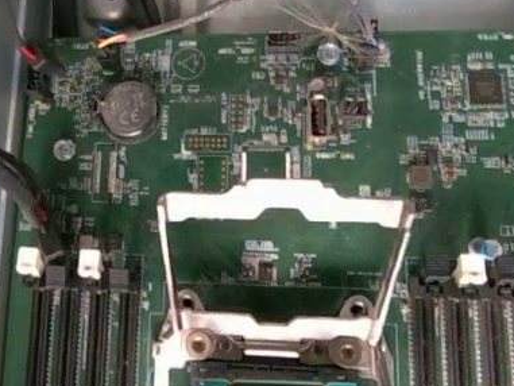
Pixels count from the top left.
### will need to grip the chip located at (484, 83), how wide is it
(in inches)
0.4 inches.

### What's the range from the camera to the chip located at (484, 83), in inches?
7.1 inches.

